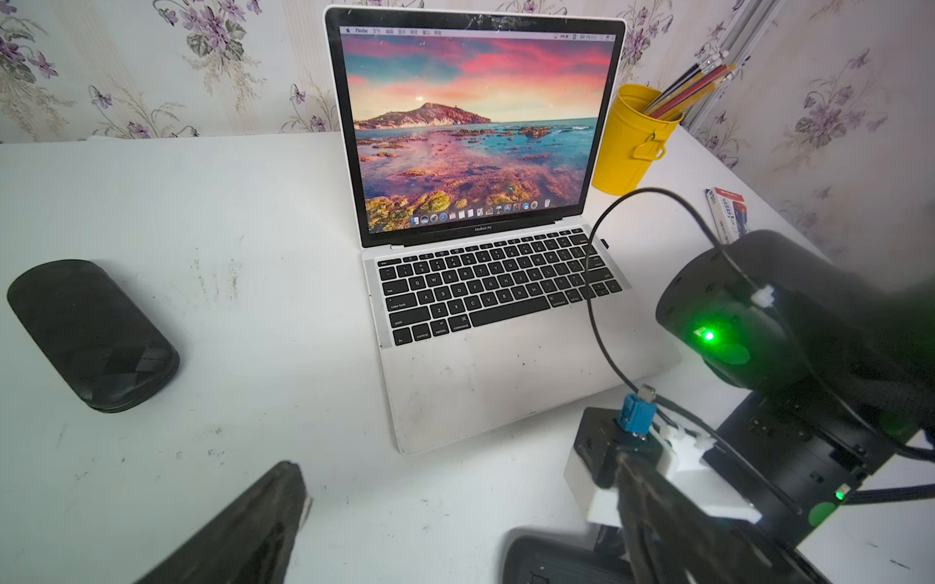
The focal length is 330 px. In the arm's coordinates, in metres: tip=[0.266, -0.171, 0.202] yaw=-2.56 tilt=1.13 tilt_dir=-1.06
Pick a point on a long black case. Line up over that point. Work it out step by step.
Long black case: at (90, 333)
Going straight down, the gripper lands at: (425, 523)
Offset right in the image ≈ -0.270 m
Offset up in the image ≈ 0.109 m
Image right, in the arm's axes = (cos(yaw), sin(yaw)) = (cos(-2.56), sin(-2.56)) = (-0.836, -0.549)
Image up, in the arm's axes = (-sin(yaw), cos(yaw)) = (0.549, -0.836)
Move = offset right × image right + offset up × image up = -0.270 × (-0.836, -0.549) + 0.109 × (0.549, -0.836) = (0.286, 0.057) m
New position = tip + move = (0.266, -0.171) + (0.286, 0.057) = (0.552, -0.114) m
Distance to move = √(0.286² + 0.057²) = 0.292 m
Lined up already (within 0.02 m)? 0.292 ≥ 0.02, so no
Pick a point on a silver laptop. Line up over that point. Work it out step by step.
Silver laptop: at (505, 365)
Going straight down, the gripper lands at: (425, 523)
Offset right in the image ≈ 0.069 m
Offset up in the image ≈ 0.121 m
Image right, in the arm's axes = (cos(yaw), sin(yaw)) = (cos(-2.56), sin(-2.56)) = (-0.836, -0.549)
Image up, in the arm's axes = (-sin(yaw), cos(yaw)) = (0.549, -0.836)
Move = offset right × image right + offset up × image up = 0.069 × (-0.836, -0.549) + 0.121 × (0.549, -0.836) = (0.009, -0.139) m
New position = tip + move = (0.266, -0.171) + (0.009, -0.139) = (0.275, -0.310) m
Distance to move = √(0.009² + (-0.139)²) = 0.139 m
Lined up already (within 0.02 m)? 0.139 ≥ 0.02, so no
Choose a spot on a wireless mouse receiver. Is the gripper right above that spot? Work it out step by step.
Wireless mouse receiver: at (605, 244)
Going straight down, the gripper lands at: (425, 523)
Offset right in the image ≈ 0.217 m
Offset up in the image ≈ 0.290 m
Image right, in the arm's axes = (cos(yaw), sin(yaw)) = (cos(-2.56), sin(-2.56)) = (-0.836, -0.549)
Image up, in the arm's axes = (-sin(yaw), cos(yaw)) = (0.549, -0.836)
Move = offset right × image right + offset up × image up = 0.217 × (-0.836, -0.549) + 0.290 × (0.549, -0.836) = (-0.022, -0.362) m
New position = tip + move = (0.266, -0.171) + (-0.022, -0.362) = (0.244, -0.533) m
Distance to move = √((-0.022)² + (-0.362)²) = 0.363 m
Lined up (within 0.02 m)? 0.363 ≥ 0.02, so no
